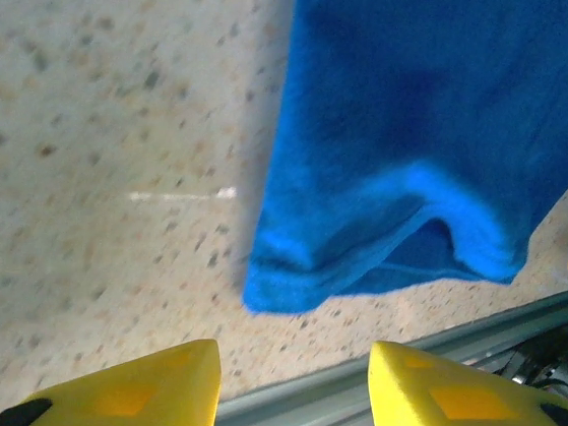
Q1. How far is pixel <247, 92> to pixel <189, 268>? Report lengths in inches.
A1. 2.0

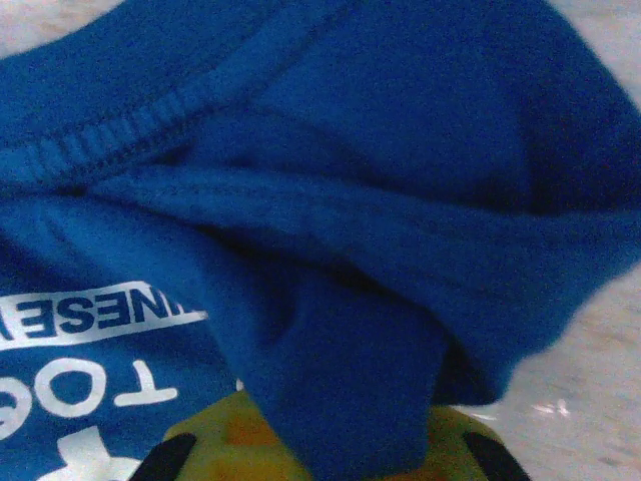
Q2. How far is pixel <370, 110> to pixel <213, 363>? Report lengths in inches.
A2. 3.0

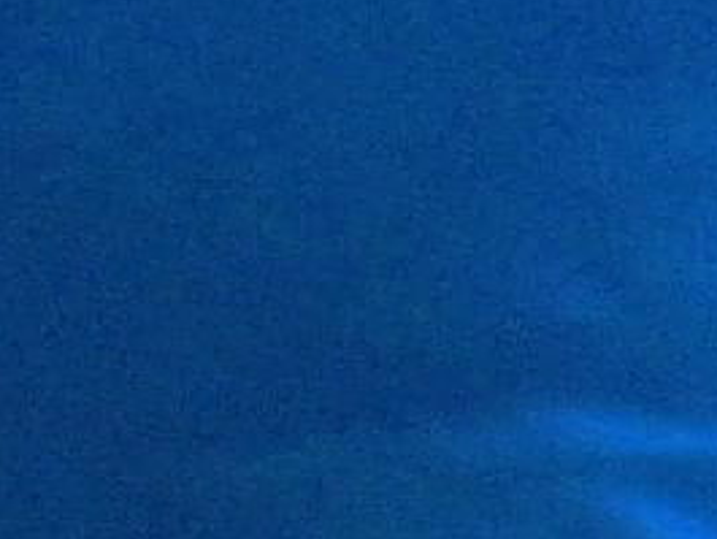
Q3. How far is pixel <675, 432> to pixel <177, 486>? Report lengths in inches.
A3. 2.4

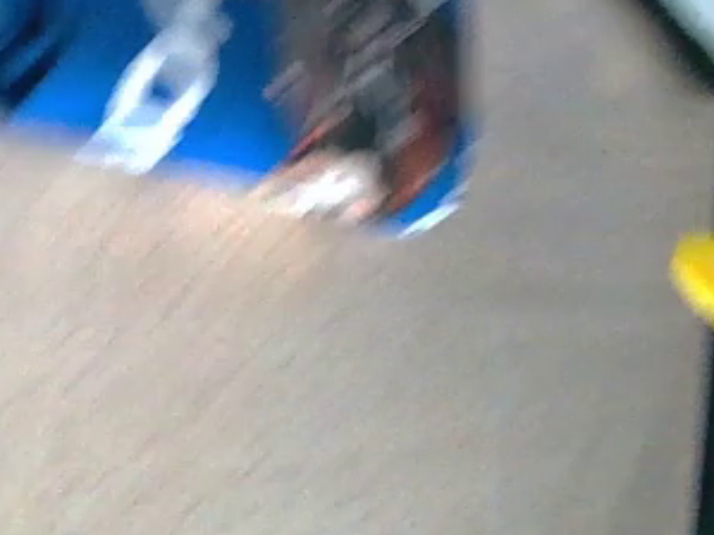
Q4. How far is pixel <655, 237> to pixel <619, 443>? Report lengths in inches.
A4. 5.8

